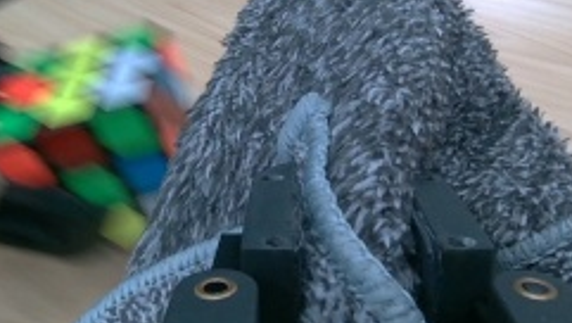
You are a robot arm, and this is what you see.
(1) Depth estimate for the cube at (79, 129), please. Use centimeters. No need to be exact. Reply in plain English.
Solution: The cube at (79, 129) appears at a camera distance of 17 cm.
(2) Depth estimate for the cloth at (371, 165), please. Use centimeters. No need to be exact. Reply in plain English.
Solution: The cloth at (371, 165) appears at a camera distance of 9 cm.
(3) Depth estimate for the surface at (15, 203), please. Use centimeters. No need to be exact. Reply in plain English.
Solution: The surface at (15, 203) appears at a camera distance of 17 cm.
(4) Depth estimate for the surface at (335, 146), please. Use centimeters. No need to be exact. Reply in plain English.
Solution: The surface at (335, 146) appears at a camera distance of 10 cm.
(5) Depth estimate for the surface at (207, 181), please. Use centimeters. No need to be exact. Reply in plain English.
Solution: The surface at (207, 181) appears at a camera distance of 10 cm.
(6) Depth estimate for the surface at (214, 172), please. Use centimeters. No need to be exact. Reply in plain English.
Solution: The surface at (214, 172) appears at a camera distance of 10 cm.
